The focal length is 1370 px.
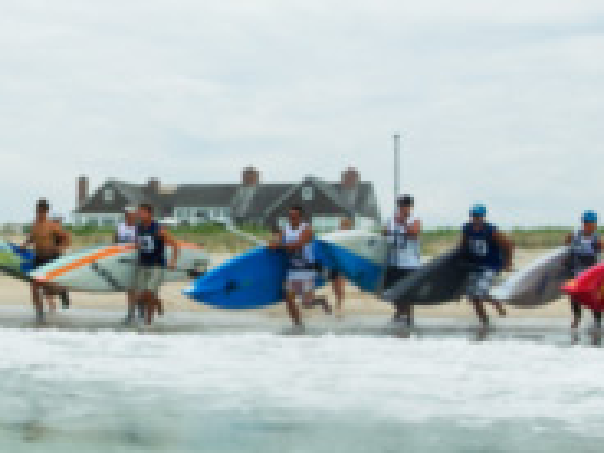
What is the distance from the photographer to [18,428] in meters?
7.22

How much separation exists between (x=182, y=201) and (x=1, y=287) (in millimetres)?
44550

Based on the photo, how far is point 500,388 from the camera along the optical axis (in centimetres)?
994

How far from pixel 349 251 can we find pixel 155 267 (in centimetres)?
254

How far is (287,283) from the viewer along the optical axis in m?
17.4

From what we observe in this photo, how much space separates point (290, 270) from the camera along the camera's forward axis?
689 inches

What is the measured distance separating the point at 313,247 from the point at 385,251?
920 mm

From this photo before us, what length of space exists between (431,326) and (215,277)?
2759mm

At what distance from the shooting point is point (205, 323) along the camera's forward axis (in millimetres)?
18308

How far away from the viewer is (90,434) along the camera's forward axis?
7.04 meters

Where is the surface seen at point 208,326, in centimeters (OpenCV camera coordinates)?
(-117, 126, 1748)

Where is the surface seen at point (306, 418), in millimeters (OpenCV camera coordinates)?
(19, 1094, 7983)

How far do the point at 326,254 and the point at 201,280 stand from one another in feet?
5.38

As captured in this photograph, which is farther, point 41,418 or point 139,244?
point 139,244

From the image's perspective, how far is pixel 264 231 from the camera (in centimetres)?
6575

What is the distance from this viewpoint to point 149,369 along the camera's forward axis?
11135 millimetres

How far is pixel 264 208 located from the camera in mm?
70566

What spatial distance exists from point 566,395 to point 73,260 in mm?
10213

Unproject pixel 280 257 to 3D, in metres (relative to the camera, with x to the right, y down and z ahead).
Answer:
(-0.30, 0.40, 18.12)
